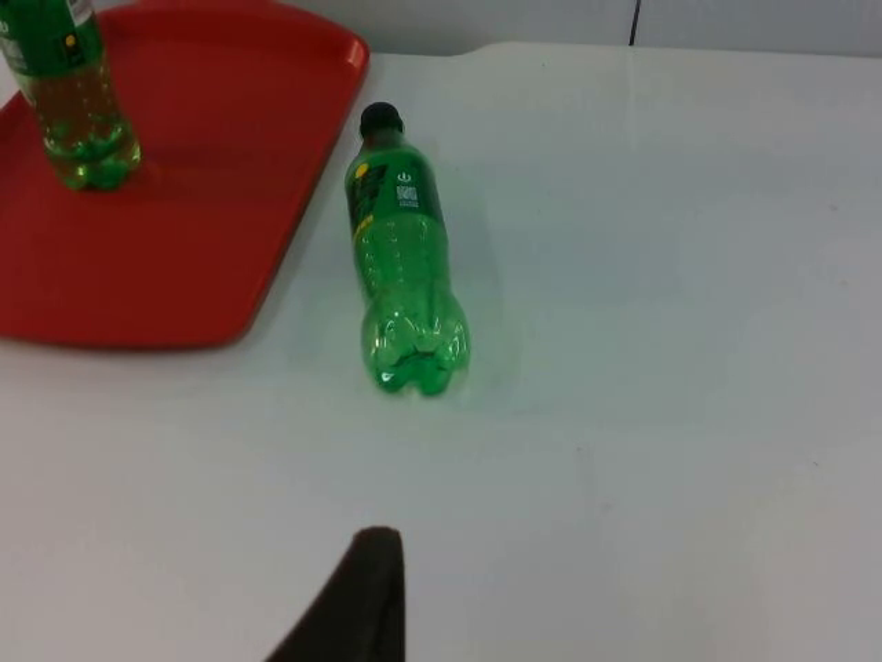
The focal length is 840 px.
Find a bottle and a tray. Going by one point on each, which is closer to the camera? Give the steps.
Bottle: at (415, 331), depth ≈ 45.9 cm
Tray: at (237, 88), depth ≈ 68.7 cm
Compare the depths: 45.9 < 68.7
Answer: bottle
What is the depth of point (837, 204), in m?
0.591
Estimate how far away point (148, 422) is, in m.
0.478
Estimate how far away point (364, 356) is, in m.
0.475
